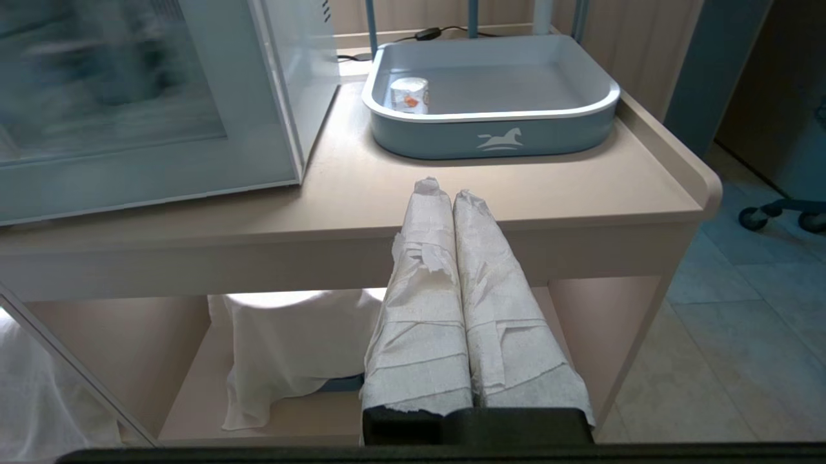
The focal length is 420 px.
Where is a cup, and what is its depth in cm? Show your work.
Position in the image: (410, 95)
Endpoints: (390, 95), (427, 95)
Size in the image = 427 - 390 = 37 px
True size ≈ 5.0 cm
Distance = focal length * true size / size in the image = 420 * 5.0 / 37 = 56.8 cm
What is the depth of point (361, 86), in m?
0.735
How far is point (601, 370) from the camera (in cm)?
71.9
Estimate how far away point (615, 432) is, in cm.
114.9
